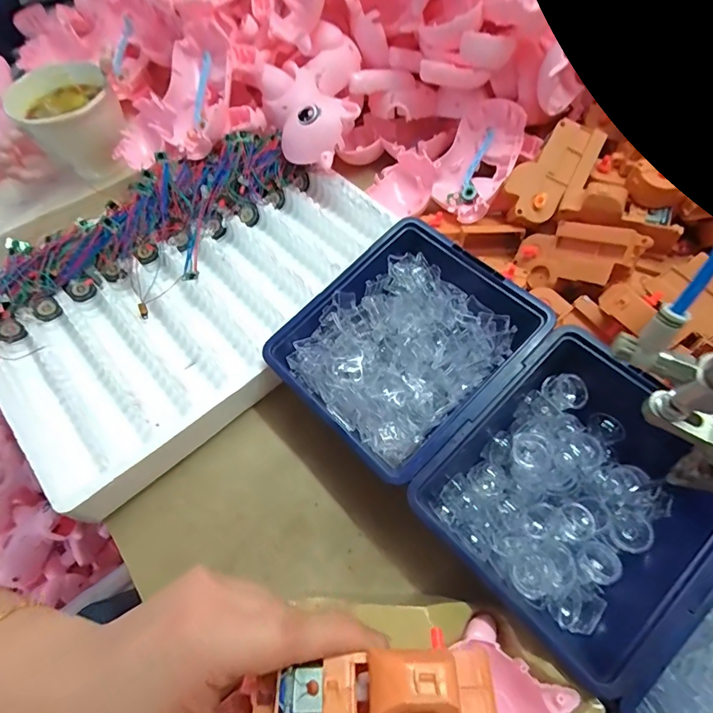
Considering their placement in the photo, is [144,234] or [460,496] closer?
[460,496]

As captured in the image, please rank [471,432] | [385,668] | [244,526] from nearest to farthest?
[385,668] → [471,432] → [244,526]

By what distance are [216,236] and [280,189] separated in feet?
0.260

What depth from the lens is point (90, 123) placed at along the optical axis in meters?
0.442

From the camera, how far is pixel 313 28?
41.3 cm

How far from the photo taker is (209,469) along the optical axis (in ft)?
1.093

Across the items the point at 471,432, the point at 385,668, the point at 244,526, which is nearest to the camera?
the point at 385,668

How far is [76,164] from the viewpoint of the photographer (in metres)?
0.471

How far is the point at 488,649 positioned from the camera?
245 mm

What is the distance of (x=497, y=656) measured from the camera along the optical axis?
241 millimetres

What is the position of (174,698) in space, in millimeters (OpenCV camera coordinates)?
(-66, 123, 156)

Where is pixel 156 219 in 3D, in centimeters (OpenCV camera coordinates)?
(-18.7, -12.8, 40.4)

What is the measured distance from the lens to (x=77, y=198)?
0.495m

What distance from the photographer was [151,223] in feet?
1.313

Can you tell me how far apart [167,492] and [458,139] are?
0.404 metres

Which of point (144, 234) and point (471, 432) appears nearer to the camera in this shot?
point (471, 432)

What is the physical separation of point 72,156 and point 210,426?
354 millimetres

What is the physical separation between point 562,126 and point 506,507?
32.1cm

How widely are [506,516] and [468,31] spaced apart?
0.386 m

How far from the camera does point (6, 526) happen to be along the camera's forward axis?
686 mm

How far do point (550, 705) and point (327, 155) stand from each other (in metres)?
0.421

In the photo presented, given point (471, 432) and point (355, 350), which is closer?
point (471, 432)

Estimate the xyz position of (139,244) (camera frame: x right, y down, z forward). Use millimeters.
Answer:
(-200, -104, 400)
